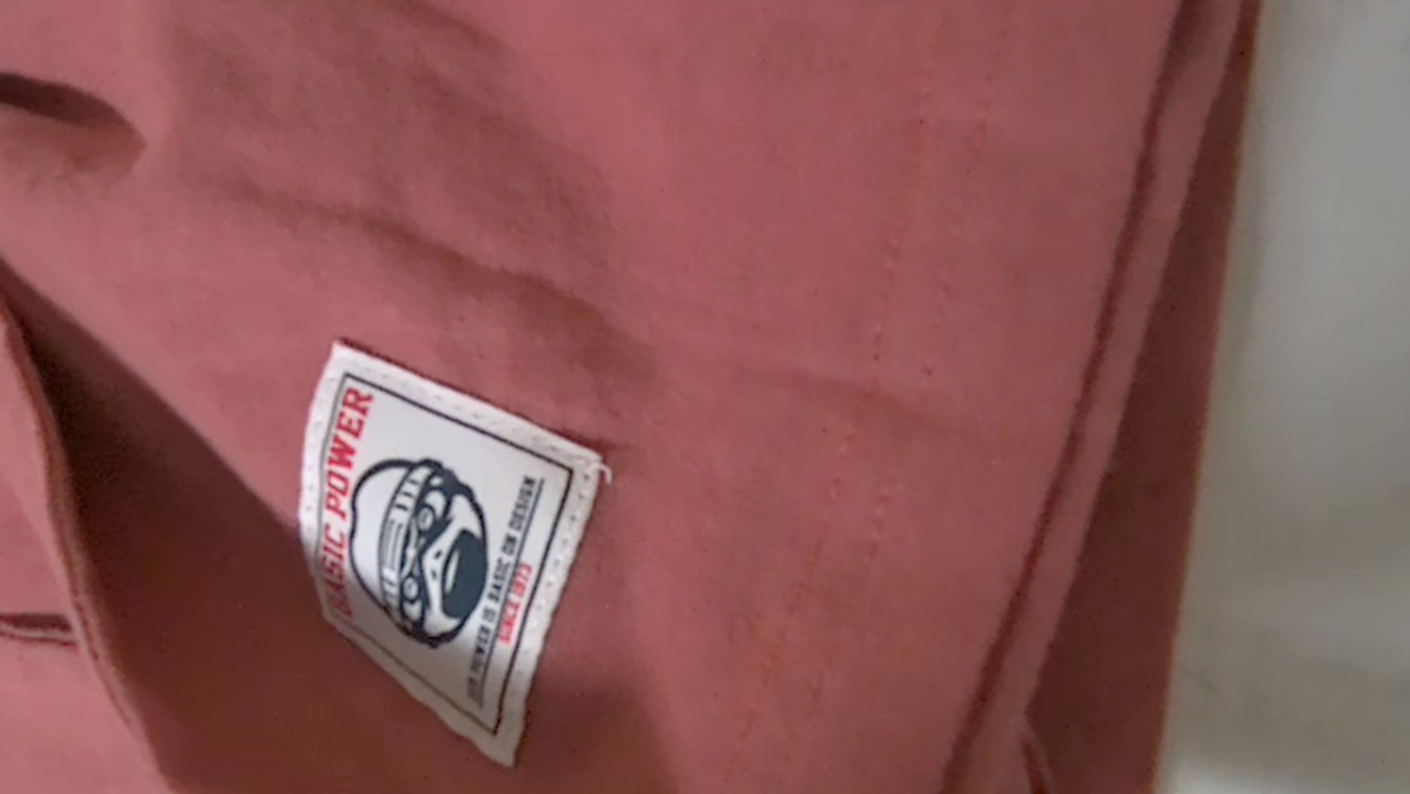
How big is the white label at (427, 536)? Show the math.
Physical span ≈ 3.7 cm
Endpoints: (385, 667), (473, 398)
Span in the image = √((473 - 385)² + (667 - 398)²) = 283 px
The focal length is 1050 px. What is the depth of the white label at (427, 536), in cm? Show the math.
Distance = focal length · physical span / span in the image = 1050 · 3.7 / 283 = 13.7 cm
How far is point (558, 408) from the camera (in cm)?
12.7
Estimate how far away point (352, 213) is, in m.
0.14
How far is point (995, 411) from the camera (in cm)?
10.6
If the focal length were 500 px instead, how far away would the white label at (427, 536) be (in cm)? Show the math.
Distance = focal length · physical span / span in the image = 500 · 3.7 / 283 = 6.5 cm
